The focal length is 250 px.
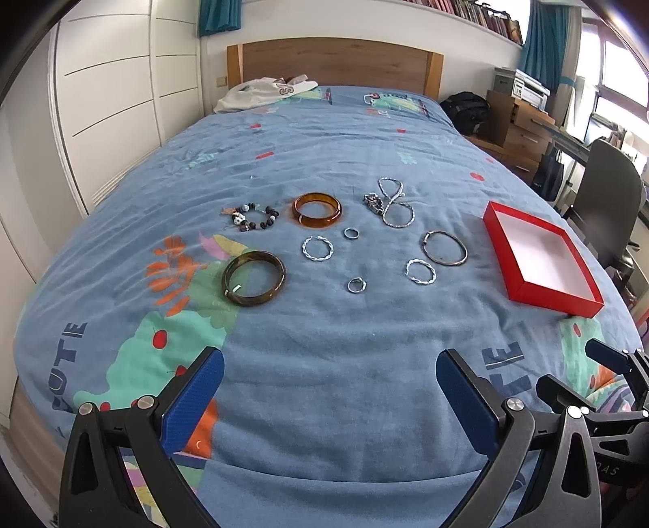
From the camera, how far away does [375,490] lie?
0.140 meters

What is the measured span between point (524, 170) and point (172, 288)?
221.7 centimetres

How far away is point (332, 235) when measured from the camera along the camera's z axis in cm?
33.7

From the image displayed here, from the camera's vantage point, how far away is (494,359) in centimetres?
21.5

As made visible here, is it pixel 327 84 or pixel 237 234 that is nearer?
pixel 237 234

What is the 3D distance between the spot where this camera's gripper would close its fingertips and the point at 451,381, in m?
0.066

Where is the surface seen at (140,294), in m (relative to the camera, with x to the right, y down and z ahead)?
(-0.249, 0.023, 0.259)

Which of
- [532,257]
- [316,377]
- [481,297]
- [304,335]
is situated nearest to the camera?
[316,377]

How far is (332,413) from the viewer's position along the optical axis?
0.185 metres

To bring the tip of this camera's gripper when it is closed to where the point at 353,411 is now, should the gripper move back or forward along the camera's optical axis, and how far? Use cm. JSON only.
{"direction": "forward", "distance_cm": 5.6}

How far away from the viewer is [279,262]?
29.3 cm

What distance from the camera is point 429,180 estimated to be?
1.577 ft

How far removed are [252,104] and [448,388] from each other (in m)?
1.487

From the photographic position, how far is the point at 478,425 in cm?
6.3

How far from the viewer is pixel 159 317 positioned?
24.0 cm

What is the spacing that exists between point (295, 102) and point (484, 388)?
146.1 centimetres

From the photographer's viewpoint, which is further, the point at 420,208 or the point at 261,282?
the point at 420,208

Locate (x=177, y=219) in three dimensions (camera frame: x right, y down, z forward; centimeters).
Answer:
(-25.3, -9.5, 35.2)

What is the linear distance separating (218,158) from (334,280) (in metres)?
0.492

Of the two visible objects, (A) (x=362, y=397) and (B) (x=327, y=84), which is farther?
(B) (x=327, y=84)

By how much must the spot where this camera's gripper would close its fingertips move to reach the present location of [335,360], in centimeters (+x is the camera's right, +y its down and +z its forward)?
(0.6, 4.1, 8.9)

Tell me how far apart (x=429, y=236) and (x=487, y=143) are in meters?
1.638

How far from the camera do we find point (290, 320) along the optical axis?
0.247 m

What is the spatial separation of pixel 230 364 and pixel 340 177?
37.5cm

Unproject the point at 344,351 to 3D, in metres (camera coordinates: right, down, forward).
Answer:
(0.014, 0.069, 0.225)

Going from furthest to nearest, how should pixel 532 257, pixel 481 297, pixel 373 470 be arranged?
pixel 532 257
pixel 481 297
pixel 373 470

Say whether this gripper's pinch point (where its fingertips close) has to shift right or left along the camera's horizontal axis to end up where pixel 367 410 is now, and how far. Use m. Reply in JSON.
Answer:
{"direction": "right", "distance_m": 0.032}
